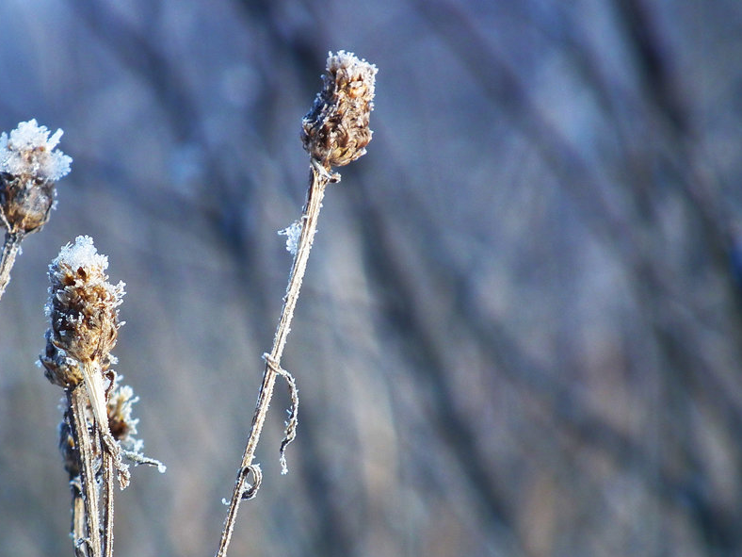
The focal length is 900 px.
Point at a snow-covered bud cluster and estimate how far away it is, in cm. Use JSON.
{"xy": [82, 303], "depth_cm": 10.5}
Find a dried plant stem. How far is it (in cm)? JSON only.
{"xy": [274, 359], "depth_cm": 11.0}
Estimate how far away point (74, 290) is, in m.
0.105
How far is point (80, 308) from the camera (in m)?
0.105
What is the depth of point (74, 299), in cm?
10.5
